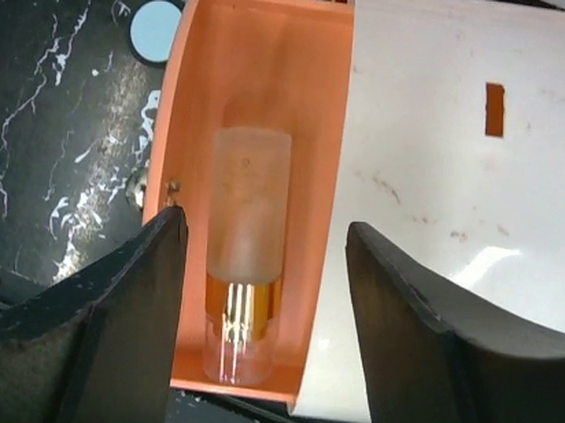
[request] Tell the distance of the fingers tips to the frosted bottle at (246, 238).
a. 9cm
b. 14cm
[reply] a
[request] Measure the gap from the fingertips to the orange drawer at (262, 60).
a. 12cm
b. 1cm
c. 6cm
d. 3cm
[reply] a
